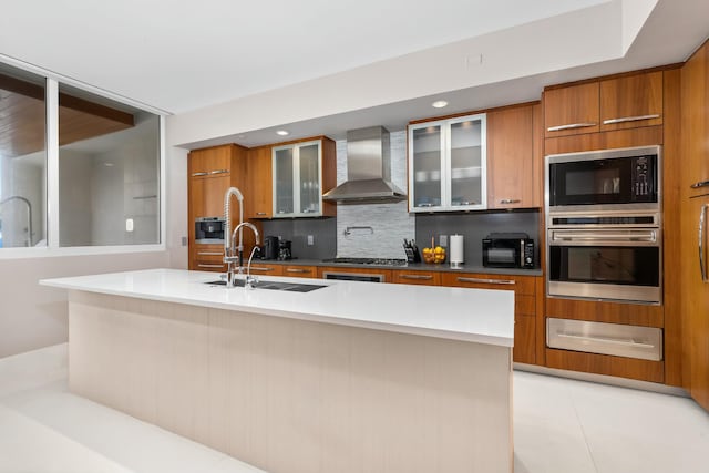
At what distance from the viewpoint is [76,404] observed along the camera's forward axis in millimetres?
2338

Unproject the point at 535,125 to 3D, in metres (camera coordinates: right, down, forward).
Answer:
(1.56, -0.95, 2.98)

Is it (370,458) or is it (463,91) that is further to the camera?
(463,91)

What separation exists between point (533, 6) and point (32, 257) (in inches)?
179

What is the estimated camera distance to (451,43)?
2750mm

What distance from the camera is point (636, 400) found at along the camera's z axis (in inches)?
92.5

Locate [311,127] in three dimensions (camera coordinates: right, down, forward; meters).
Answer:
(-0.46, -1.16, 3.72)

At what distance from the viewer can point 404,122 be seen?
3.54 meters

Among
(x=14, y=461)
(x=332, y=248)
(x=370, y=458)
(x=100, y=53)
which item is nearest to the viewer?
(x=370, y=458)

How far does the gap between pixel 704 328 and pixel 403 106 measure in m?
2.58

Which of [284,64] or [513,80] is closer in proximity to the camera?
[513,80]

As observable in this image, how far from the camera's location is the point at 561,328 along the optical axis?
268 centimetres

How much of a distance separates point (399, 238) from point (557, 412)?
2.16m

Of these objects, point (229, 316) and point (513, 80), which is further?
point (513, 80)

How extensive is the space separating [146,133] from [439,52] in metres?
3.59

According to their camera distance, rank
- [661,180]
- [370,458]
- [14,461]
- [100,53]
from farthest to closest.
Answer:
[100,53], [661,180], [14,461], [370,458]

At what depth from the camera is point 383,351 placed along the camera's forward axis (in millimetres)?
1401

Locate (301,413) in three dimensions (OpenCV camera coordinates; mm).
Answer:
(-239, 806, 1576)

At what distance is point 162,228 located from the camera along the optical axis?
4383 mm

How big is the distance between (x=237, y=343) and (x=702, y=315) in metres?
2.70

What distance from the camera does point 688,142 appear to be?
2242 millimetres

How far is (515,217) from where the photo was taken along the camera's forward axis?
132 inches

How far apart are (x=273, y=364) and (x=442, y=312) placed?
2.79 ft
